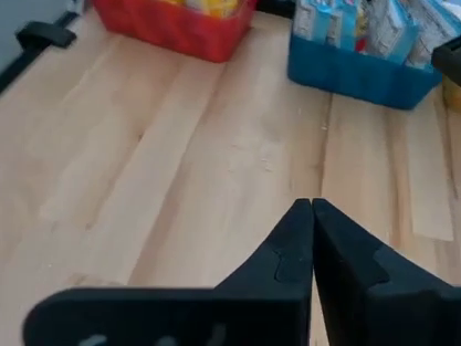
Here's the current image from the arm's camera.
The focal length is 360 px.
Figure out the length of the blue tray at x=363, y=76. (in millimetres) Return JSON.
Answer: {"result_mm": 165}
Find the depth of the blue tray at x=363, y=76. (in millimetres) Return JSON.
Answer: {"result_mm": 412}
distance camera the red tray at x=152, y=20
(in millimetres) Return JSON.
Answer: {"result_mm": 413}
